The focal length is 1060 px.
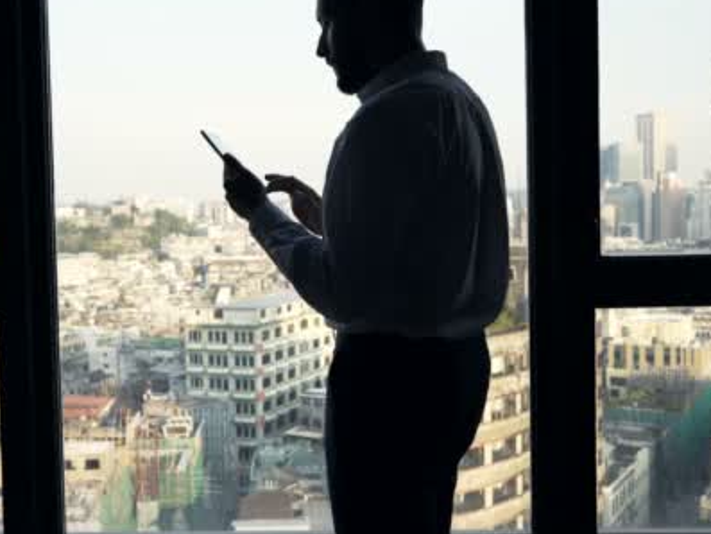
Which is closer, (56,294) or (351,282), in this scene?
(351,282)

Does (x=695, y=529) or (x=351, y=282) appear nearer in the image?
(x=351, y=282)

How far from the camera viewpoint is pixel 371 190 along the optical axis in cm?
136

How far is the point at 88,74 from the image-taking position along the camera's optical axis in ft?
8.35

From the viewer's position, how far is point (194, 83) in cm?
254

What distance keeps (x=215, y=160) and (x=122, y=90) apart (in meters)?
0.28

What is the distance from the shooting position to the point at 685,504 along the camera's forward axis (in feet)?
8.60

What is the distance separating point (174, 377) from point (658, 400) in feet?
3.83

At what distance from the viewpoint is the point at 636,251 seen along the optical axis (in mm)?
2574

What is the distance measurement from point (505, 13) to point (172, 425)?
1.27 meters

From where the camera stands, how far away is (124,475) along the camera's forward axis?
102 inches

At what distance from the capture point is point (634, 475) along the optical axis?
261cm

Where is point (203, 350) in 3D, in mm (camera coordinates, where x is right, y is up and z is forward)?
(-371, -203, 2575)

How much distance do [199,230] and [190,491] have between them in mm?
644

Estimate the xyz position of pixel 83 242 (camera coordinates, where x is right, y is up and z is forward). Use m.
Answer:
(-0.67, 0.06, 2.58)

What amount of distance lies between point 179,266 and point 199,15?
0.61 m

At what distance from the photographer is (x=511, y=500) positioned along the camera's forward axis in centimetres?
261

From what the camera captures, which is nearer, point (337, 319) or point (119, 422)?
point (337, 319)

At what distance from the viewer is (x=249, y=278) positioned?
256cm

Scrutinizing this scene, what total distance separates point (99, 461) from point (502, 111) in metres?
1.30

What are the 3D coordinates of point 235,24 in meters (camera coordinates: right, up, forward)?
(-0.29, 0.58, 2.53)
